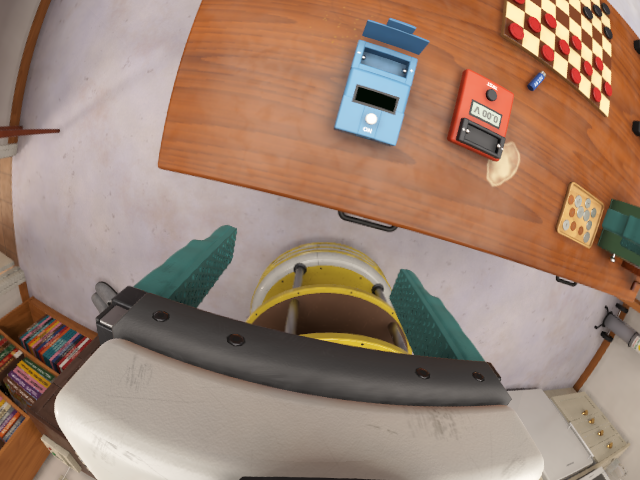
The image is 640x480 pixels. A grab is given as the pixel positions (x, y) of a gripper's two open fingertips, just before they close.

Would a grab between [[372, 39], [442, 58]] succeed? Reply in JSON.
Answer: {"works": false, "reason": "slips"}

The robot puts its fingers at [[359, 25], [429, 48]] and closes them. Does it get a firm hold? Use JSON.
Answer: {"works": true}

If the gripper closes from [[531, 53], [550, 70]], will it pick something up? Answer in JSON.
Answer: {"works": false, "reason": "misses"}

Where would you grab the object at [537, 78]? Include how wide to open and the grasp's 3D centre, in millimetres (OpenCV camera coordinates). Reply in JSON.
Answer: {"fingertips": [[528, 72], [540, 89]], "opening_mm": 34, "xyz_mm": [349, -259, 314]}

